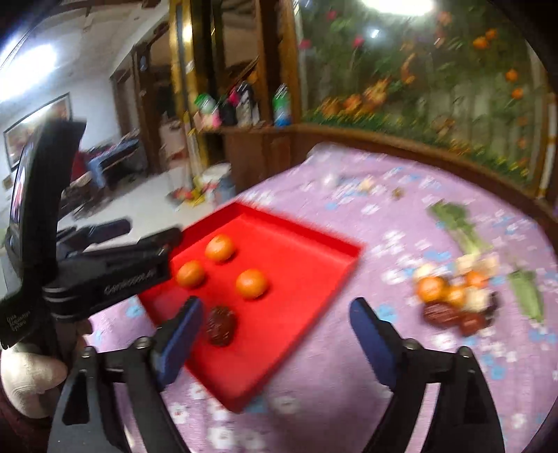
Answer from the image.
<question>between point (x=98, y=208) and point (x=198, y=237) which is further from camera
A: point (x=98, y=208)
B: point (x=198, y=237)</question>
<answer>A</answer>
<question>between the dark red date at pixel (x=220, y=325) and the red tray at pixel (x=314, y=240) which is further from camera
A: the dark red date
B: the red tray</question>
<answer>B</answer>
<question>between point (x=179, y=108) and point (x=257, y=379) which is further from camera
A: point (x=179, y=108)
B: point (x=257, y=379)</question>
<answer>A</answer>
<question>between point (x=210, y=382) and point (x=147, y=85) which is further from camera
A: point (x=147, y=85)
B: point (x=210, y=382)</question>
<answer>A</answer>
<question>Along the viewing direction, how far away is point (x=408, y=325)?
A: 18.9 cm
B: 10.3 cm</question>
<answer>A</answer>
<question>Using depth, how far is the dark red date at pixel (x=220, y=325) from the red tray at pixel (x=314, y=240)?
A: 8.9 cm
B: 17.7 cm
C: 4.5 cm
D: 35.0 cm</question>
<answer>B</answer>
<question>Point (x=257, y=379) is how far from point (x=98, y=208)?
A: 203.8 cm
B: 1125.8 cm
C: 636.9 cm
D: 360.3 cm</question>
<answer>D</answer>
